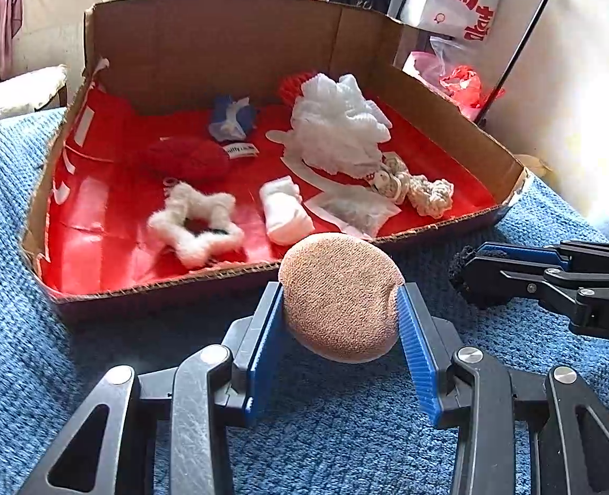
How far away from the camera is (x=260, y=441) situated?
0.138 m

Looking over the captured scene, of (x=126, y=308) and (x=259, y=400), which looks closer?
(x=259, y=400)

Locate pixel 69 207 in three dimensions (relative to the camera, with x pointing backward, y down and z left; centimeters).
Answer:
(-17.6, -2.1, 15.7)

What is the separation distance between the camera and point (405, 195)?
0.875 ft

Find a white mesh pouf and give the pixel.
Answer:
(338, 125)

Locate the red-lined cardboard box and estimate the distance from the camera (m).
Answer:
(237, 34), 0.291 m

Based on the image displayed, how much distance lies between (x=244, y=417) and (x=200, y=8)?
344 mm

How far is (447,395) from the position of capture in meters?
0.069

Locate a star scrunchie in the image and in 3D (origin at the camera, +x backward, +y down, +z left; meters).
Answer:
(195, 223), at (-0.214, -0.015, 0.074)

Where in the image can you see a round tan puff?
(341,300)

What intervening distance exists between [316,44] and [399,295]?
13.16 inches

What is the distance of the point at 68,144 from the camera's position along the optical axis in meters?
0.188

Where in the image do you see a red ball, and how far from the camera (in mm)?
(187, 156), 235 mm

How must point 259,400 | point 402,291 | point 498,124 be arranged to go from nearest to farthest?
point 259,400 < point 402,291 < point 498,124

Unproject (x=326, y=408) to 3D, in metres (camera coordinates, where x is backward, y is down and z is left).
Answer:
(-0.156, 0.084, -0.009)

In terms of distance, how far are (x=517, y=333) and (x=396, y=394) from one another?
111mm

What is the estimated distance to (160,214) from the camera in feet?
0.646

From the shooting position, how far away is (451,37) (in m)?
0.915

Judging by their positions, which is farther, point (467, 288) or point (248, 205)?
point (248, 205)

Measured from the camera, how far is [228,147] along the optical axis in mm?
267

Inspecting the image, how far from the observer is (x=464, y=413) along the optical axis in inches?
2.54

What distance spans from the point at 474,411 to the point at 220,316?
0.149 meters
